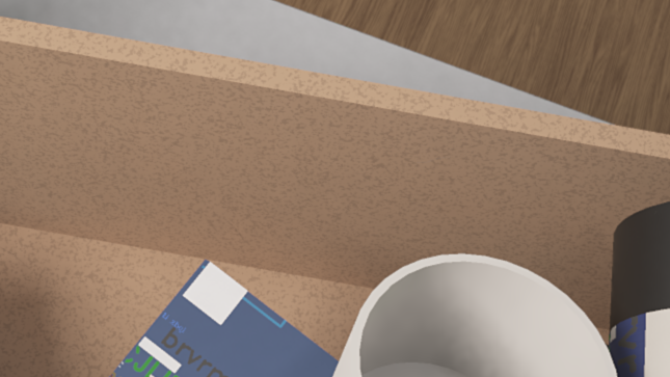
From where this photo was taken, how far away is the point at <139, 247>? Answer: 59.6cm
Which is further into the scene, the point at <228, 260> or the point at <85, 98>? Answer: the point at <228, 260>
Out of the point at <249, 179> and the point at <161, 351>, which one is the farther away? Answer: the point at <249, 179>
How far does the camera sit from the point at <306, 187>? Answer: 51.7cm
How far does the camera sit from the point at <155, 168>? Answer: 52.1cm
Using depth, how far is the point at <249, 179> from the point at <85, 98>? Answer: 8.3cm
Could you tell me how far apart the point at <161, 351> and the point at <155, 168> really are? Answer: 10.6cm
